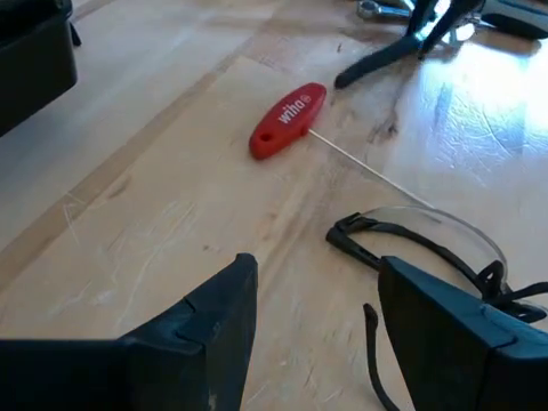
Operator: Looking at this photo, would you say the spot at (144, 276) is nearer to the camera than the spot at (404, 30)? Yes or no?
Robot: yes
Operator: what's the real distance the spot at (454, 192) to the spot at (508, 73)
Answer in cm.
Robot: 17.2 centimeters
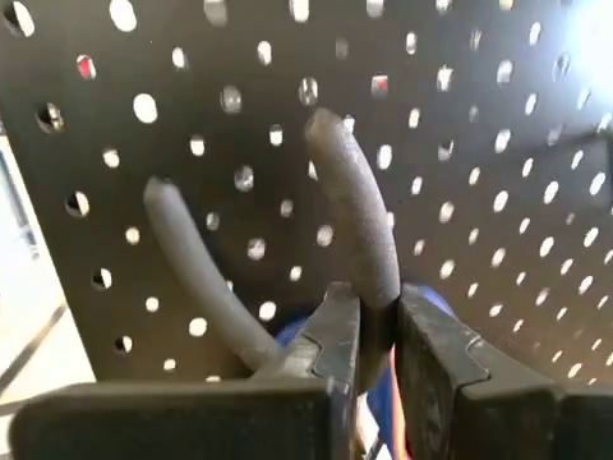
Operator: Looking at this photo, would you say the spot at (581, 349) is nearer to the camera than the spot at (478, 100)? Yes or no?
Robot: no
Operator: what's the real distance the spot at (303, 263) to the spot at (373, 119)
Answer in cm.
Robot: 5.8 centimeters
